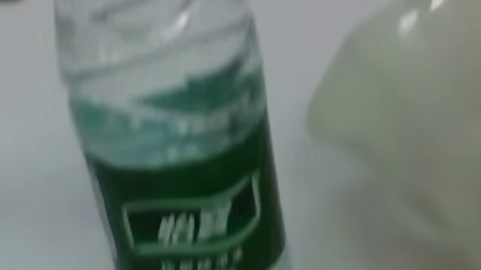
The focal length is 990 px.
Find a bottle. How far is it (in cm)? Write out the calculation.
Position in the image: (185, 148)
Opposite edges: (68, 105), (262, 77)
Span in pixels = √((262 − 68)² + (105 − 77)²) = 196 px
Actual span ≈ 5.8 cm
Depth = focal length × actual span ÷ span in pixels = 990 × 5.8 ÷ 196 = 29.3 cm
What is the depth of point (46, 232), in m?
0.413
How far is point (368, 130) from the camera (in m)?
0.348
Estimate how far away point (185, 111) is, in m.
0.280
